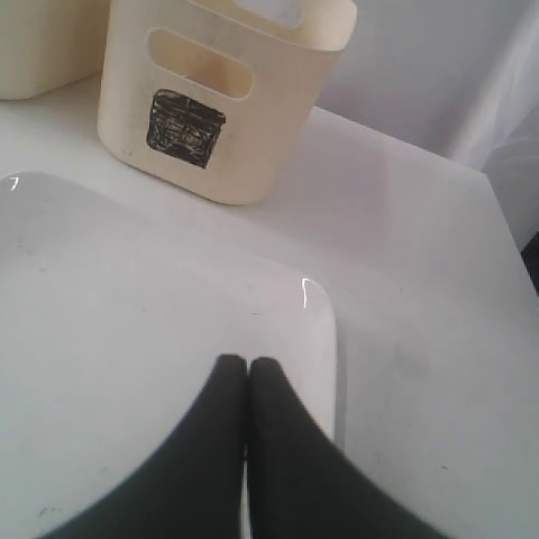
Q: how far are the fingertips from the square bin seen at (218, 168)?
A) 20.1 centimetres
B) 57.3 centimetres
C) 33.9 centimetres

C

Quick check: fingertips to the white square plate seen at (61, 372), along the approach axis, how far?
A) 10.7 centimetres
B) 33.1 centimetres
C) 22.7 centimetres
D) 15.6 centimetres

D

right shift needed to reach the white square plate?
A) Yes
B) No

B

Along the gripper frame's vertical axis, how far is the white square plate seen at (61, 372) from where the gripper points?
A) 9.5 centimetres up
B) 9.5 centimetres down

B

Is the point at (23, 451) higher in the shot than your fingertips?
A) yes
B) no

B

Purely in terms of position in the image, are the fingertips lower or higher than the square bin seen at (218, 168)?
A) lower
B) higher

A

